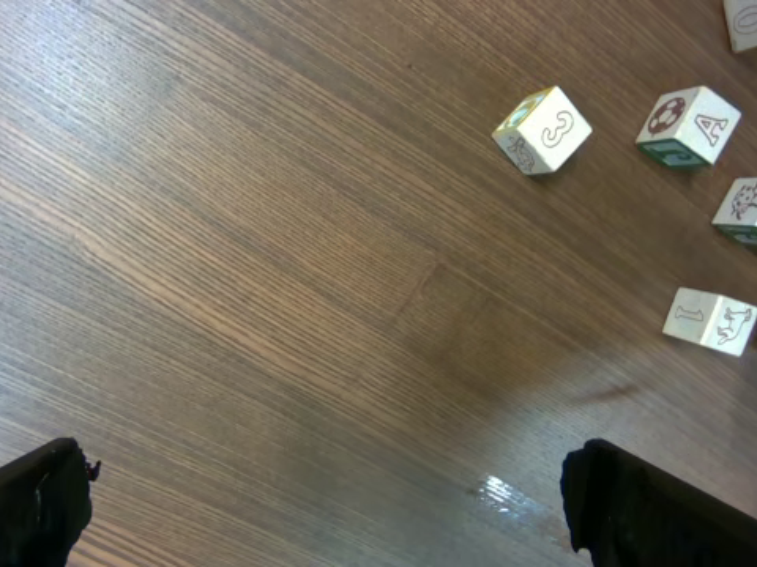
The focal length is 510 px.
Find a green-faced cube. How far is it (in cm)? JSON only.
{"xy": [693, 118], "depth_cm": 26.6}
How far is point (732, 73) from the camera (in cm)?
30.0
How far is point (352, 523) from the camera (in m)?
0.301
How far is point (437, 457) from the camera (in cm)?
30.4
